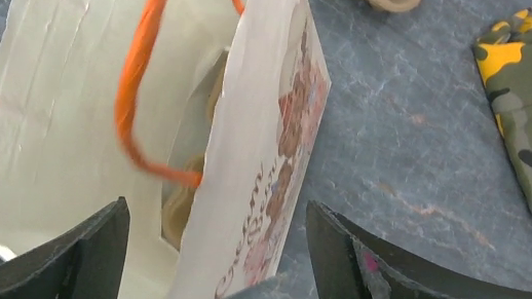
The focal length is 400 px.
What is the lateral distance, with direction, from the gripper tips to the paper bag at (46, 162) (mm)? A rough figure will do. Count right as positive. -109
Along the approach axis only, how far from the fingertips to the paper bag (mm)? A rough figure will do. 81
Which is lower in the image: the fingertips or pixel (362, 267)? pixel (362, 267)
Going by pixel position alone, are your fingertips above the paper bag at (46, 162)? no
